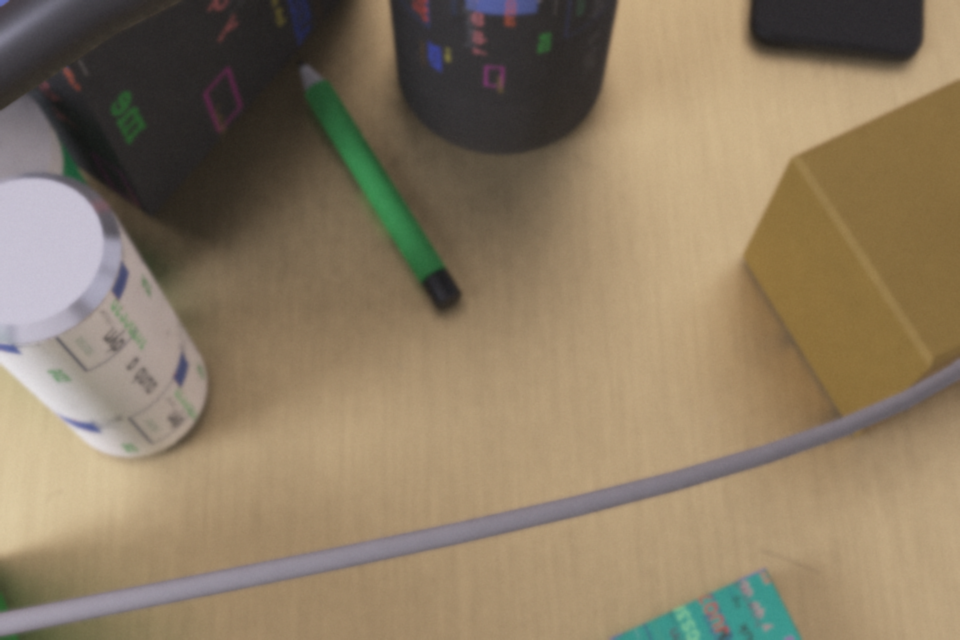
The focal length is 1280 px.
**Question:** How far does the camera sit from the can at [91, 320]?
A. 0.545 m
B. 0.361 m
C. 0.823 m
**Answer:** B. 0.361 m

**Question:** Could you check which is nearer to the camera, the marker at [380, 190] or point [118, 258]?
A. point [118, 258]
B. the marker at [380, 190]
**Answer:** A. point [118, 258]

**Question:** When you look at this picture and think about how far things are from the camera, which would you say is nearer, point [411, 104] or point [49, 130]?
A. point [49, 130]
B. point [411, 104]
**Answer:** A. point [49, 130]

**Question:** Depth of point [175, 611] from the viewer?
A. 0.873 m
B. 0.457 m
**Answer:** B. 0.457 m

